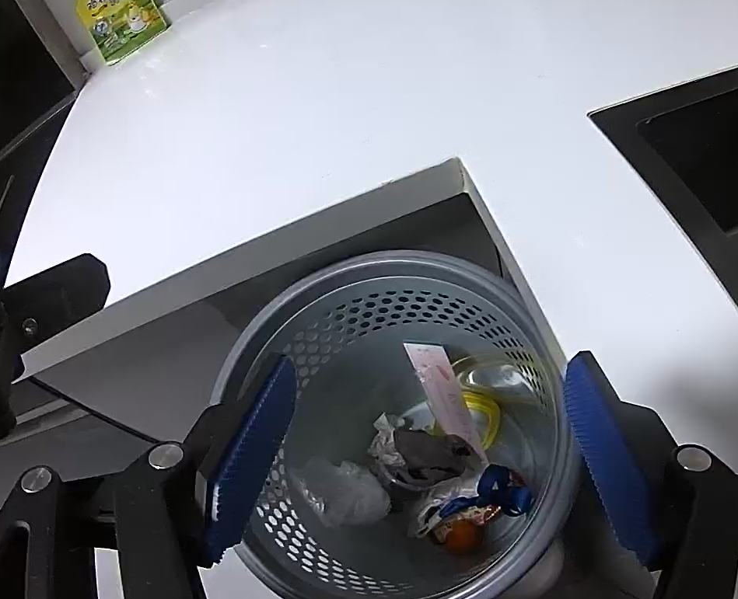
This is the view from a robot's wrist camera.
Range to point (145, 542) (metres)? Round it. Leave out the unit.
0.06
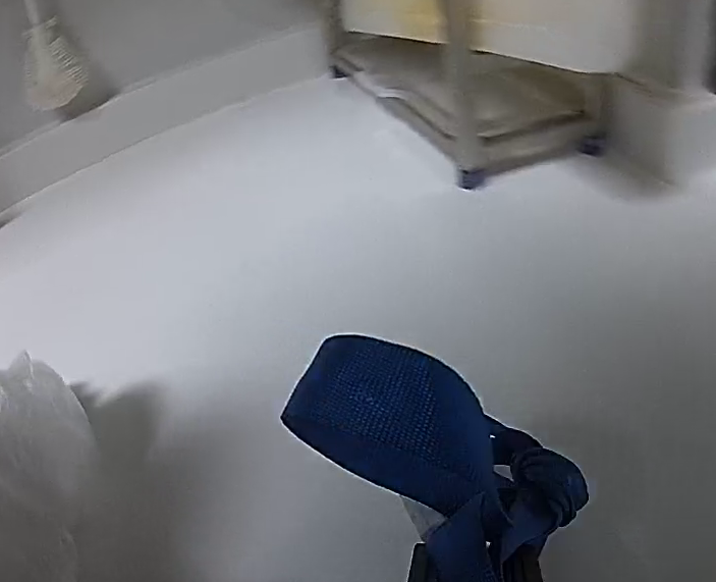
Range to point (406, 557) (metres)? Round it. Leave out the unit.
0.16
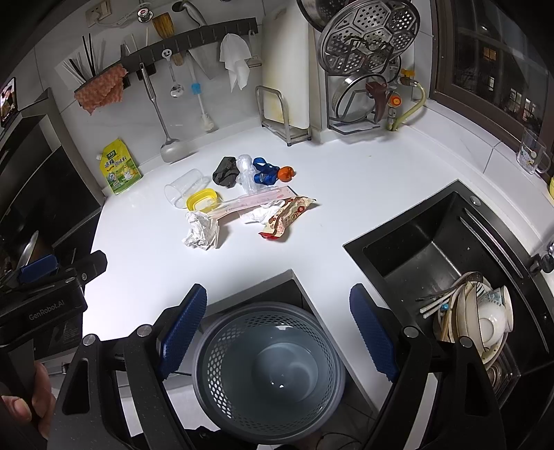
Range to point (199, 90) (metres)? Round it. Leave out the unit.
0.53
